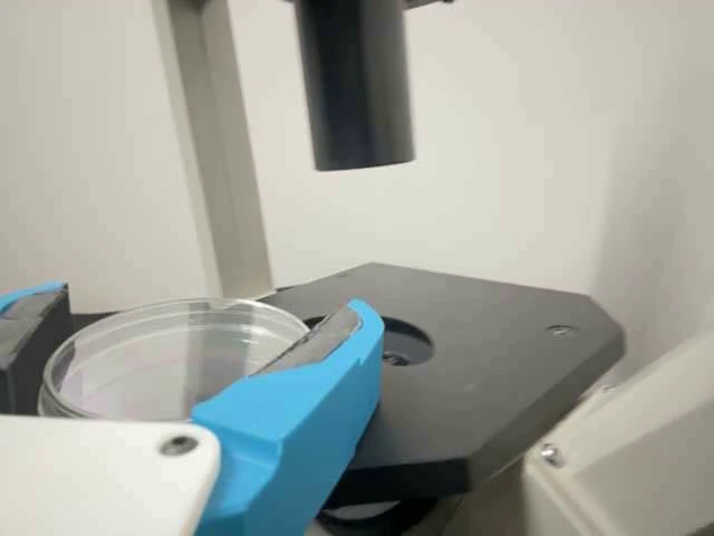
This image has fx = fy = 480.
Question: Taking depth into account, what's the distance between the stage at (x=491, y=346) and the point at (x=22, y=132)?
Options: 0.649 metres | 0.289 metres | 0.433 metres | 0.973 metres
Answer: 0.973 metres

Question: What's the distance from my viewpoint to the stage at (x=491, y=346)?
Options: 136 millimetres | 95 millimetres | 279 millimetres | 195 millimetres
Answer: 195 millimetres

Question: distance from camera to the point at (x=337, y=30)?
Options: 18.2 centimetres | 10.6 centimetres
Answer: 18.2 centimetres

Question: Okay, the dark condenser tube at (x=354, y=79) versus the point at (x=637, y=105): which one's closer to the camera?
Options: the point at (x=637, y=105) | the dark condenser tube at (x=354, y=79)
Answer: the dark condenser tube at (x=354, y=79)

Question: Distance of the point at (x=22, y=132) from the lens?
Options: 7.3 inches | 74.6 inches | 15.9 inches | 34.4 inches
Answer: 34.4 inches

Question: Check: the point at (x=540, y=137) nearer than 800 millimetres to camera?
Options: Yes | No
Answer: Yes

